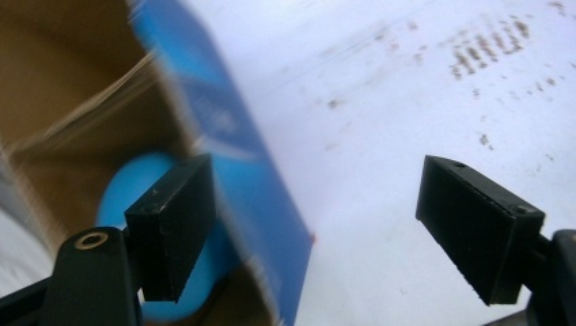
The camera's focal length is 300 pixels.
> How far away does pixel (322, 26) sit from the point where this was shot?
Roughly 28.4 centimeters.
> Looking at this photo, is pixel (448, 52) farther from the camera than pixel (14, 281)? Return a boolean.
False
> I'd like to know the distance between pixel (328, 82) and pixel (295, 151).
Roughly 7.4 centimeters.
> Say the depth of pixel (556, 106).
Roughly 26.4 centimeters.
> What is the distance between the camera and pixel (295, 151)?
Roughly 29.4 centimeters.
